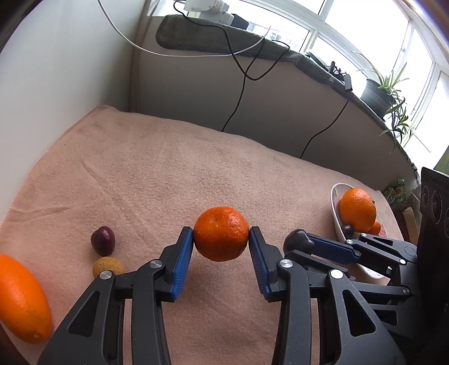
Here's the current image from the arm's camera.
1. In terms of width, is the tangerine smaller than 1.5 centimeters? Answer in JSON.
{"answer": false}
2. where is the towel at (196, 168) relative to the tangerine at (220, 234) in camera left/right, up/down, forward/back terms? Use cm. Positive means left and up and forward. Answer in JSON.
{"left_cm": 3.0, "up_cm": 5.1, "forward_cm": 9.9}
